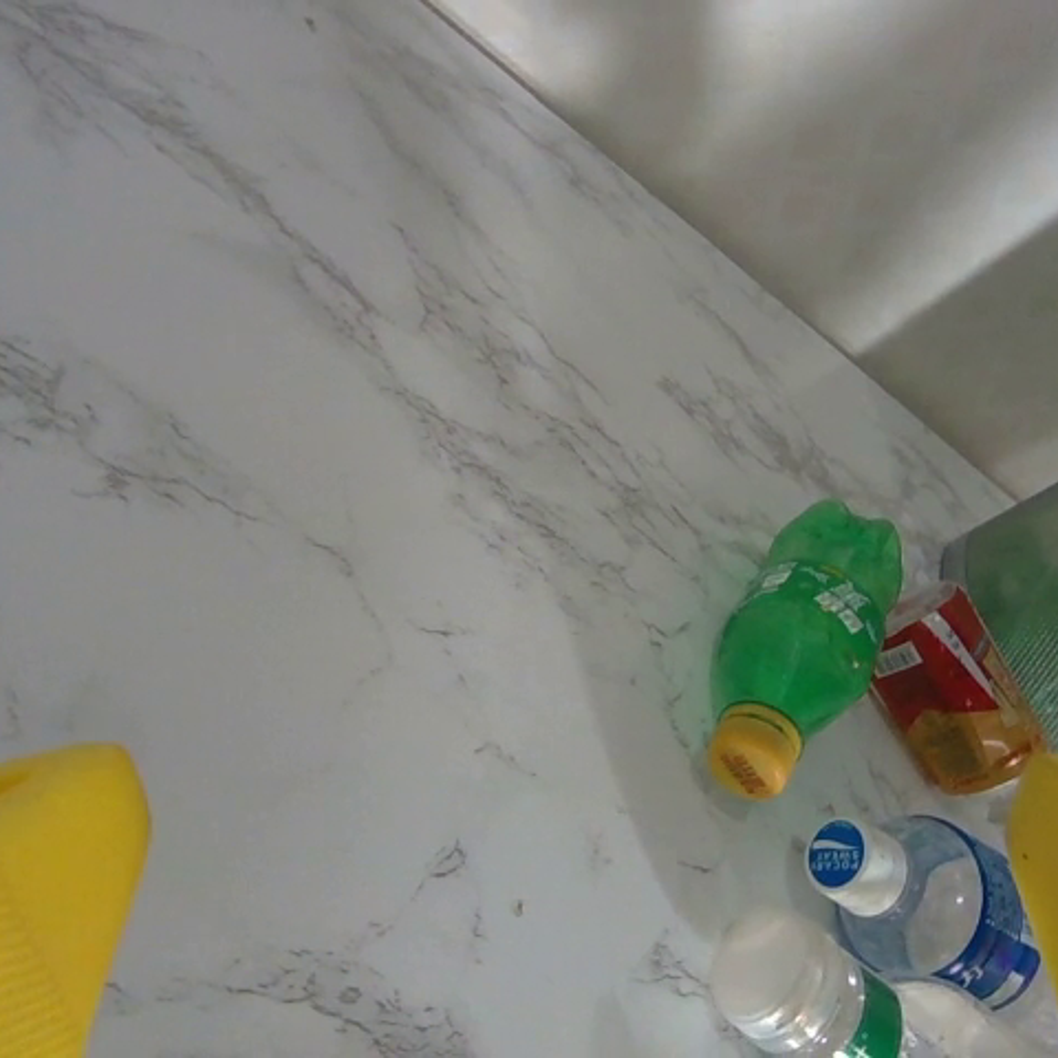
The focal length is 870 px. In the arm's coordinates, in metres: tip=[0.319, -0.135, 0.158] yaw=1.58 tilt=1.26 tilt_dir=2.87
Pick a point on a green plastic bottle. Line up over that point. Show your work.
Green plastic bottle: at (799, 644)
Spot straight below the gripper: (131, 962)
Error right in the image: about 0.194 m
Error up in the image: about 0.129 m
Image right, in the arm's axes = (cos(yaw), sin(yaw)) = (cos(1.58), sin(1.58)) = (-0.009, 1.000)
Image up, in the arm's axes = (-sin(yaw), cos(yaw)) = (-1.000, -0.009)
Move = error right * image right + error up * image up = 0.194 * (-0.009, 1.000) + 0.129 * (-1.000, -0.009) = (-0.131, 0.193) m
Goal = tip + move = (0.319, -0.135) + (-0.131, 0.193) = (0.188, 0.058) m
Distance to move = sqrt((-0.131)^2 + 0.193^2) = 0.233 m
Already lined up (within 0.02 m)? 0.233 >= 0.02, so no
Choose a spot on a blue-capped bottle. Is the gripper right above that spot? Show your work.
Blue-capped bottle: at (926, 898)
Spot straight below the gripper: (131, 962)
Error right in the image: about 0.253 m
Error up in the image: about 0.047 m
Image right, in the arm's axes = (cos(yaw), sin(yaw)) = (cos(1.58), sin(1.58)) = (-0.009, 1.000)
Image up, in the arm's axes = (-sin(yaw), cos(yaw)) = (-1.000, -0.009)
Move = error right * image right + error up * image up = 0.253 * (-0.009, 1.000) + 0.047 * (-1.000, -0.009) = (-0.049, 0.253) m
Goal = tip + move = (0.319, -0.135) + (-0.049, 0.253) = (0.270, 0.118) m
Distance to move = sqrt((-0.049)^2 + 0.253^2) = 0.258 m
Lined up (within 0.02 m)? 0.258 >= 0.02, so no
